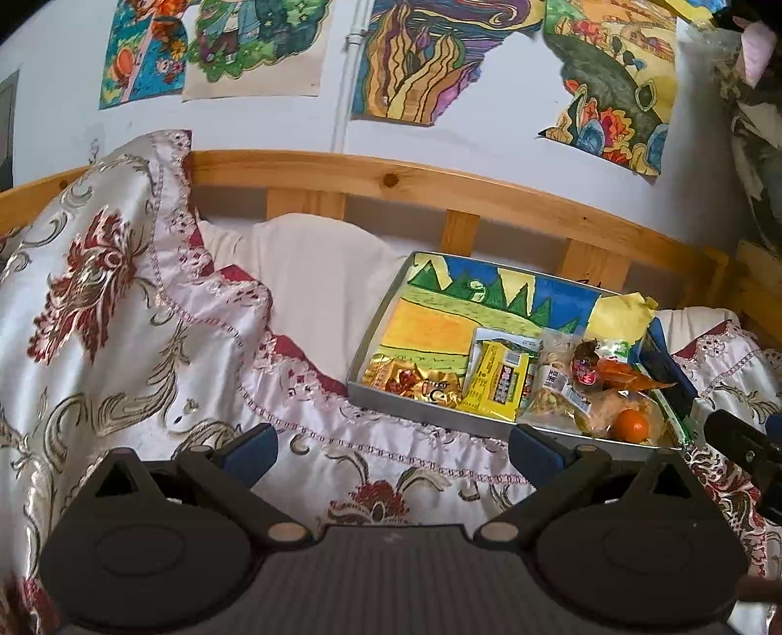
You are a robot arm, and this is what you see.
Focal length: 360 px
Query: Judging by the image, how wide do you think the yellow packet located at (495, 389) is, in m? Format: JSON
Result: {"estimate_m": 0.050}
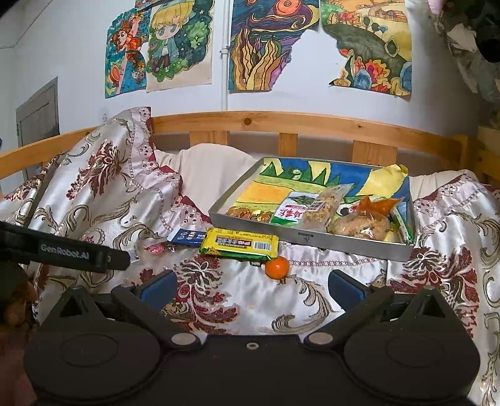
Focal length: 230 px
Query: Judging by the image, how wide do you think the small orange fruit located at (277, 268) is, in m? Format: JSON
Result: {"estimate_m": 0.034}
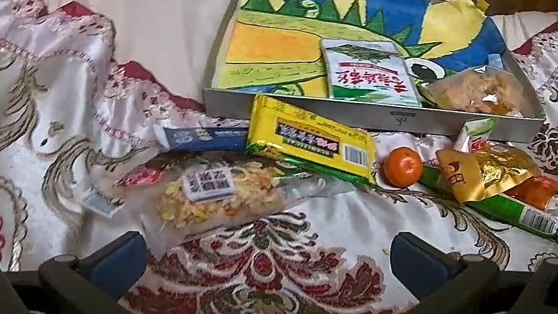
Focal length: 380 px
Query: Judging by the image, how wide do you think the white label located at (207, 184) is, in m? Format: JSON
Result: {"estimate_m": 0.032}
